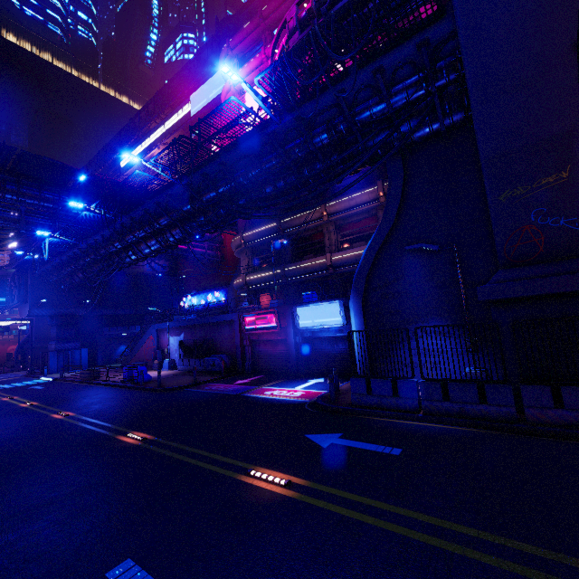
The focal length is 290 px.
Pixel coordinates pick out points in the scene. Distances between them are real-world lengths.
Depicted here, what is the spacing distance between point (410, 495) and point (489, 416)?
458cm

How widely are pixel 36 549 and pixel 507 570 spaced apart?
24.2ft

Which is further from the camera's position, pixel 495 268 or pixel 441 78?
pixel 495 268

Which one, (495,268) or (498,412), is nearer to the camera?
(498,412)

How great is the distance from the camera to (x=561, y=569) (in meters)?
3.76

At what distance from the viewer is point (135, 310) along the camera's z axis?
45.5 metres

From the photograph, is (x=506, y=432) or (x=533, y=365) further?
(x=533, y=365)

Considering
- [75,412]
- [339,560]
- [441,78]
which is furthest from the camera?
[75,412]

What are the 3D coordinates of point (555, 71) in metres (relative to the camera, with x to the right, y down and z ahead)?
(7.68, -6.32, 8.38)

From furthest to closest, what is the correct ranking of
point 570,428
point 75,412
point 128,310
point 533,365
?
point 128,310, point 75,412, point 533,365, point 570,428

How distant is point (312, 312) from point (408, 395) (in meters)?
9.60

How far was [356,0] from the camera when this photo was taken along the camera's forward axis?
27.5 ft

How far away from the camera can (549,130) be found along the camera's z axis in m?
8.97

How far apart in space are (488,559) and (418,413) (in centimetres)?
574

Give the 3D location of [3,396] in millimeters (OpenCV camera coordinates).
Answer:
(-22038, 8251, 22281)

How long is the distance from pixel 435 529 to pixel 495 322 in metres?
6.20

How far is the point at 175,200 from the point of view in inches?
760

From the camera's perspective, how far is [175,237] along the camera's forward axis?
21.6 metres

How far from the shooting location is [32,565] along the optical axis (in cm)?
464

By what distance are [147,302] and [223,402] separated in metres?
37.1

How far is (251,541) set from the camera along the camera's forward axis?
187 inches

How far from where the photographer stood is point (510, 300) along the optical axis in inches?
356

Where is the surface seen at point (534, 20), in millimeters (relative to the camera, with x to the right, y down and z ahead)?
(6594, -7252, 7801)
